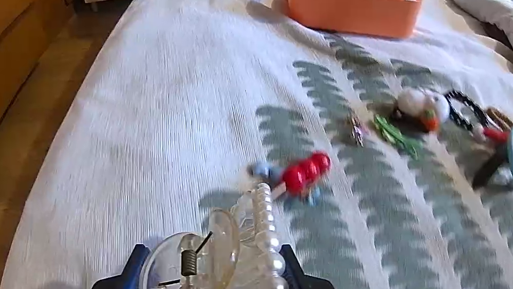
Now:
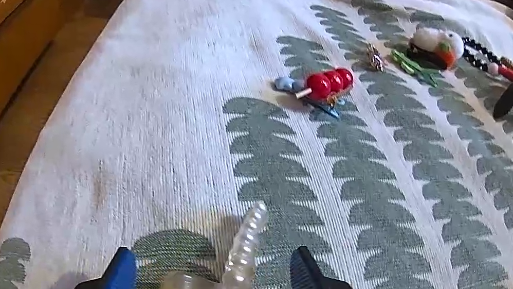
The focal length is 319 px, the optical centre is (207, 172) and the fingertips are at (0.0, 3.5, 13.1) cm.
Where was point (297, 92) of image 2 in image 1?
[272, 187]
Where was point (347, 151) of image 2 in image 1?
[318, 244]
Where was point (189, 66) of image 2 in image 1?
[166, 151]
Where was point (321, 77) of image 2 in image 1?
[296, 170]
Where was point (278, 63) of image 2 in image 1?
[257, 141]
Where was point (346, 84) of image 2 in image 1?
[322, 170]
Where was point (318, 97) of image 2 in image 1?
[292, 192]
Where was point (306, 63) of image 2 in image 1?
[284, 139]
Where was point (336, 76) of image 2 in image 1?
[313, 164]
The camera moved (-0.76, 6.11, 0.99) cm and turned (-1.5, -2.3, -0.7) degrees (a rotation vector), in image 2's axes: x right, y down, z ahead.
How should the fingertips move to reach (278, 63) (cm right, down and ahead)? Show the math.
Match in image 1: (257, 141)
Lens distortion: too large to triangulate
Depth ≈ 25.5 cm
Right of the camera ≈ 6.0 cm
Down from the camera ≈ -9.2 cm
From the fingertips = (right, down, depth) - fingertips = (6.0, -9.2, 25.5) - (0.0, 3.5, 13.1) = (6.0, -12.7, 12.4) cm
Between the fingers? no
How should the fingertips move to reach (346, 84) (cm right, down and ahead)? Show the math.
Match in image 1: (322, 170)
Lens distortion: too large to triangulate
Depth ≈ 22.0 cm
Right of the camera ≈ 10.5 cm
Down from the camera ≈ -6.6 cm
From the fingertips = (right, down, depth) - fingertips = (10.5, -6.6, 22.0) - (0.0, 3.5, 13.1) = (10.5, -10.1, 8.9) cm
Between the fingers? no
